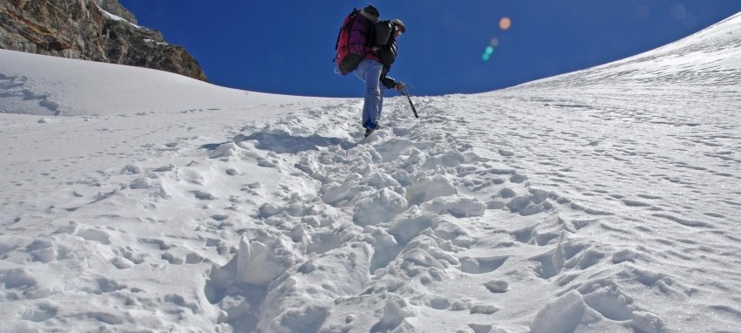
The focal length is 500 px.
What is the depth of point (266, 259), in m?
2.92
